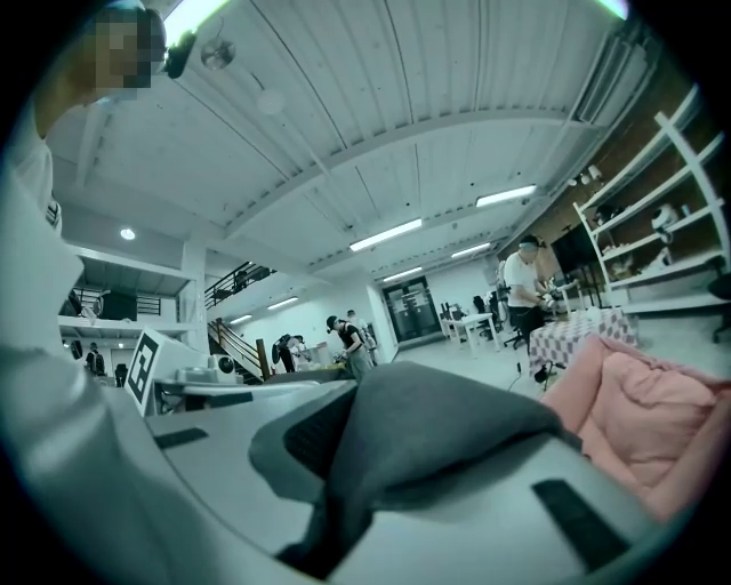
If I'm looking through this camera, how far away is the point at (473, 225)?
about 380.3 cm
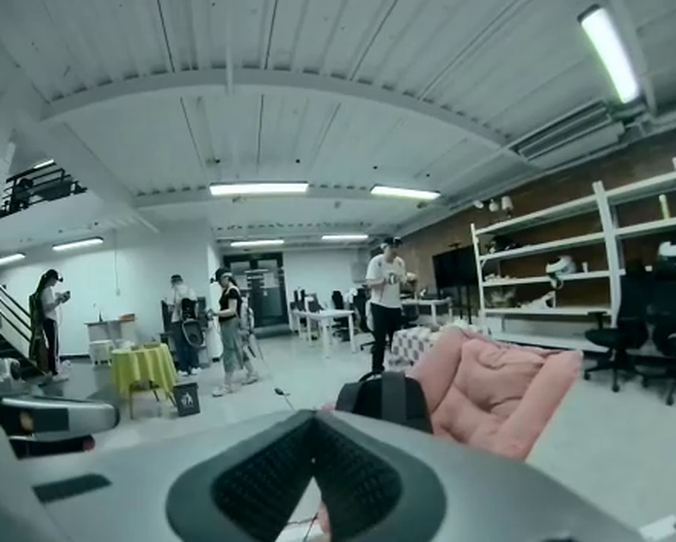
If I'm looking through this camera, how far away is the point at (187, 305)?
about 326.8 cm
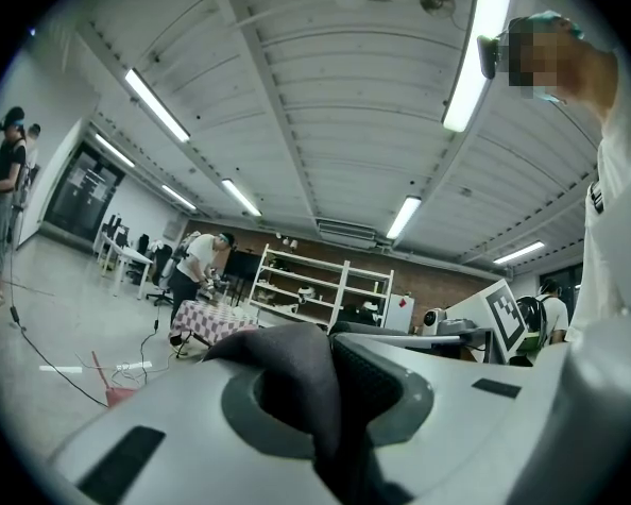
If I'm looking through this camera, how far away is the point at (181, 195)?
about 363.4 cm
